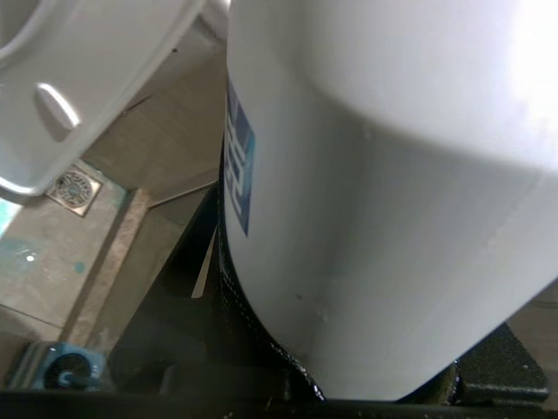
How far into the scene is the point at 66,135, counting from the camera?
about 32.5 cm
How far into the scene is the point at 74,71, counting from the camera?
about 27.9 cm
How far into the scene is the point at 36,34, counting from the camera?
about 25.8 cm
How far into the scene is the point at 105,61, counting from the camera?
about 27.5 cm
How far into the scene is the point at 218,17, counting from the camera?
about 27.0 cm
How far into the scene is the point at 28,148, counting from the camera?
about 33.4 cm
Depth to the point at 176,171, please.
about 48.4 cm
Based on this photo, what's the distance between the point at 66,135 and the point at 218,17?
about 17.0 cm
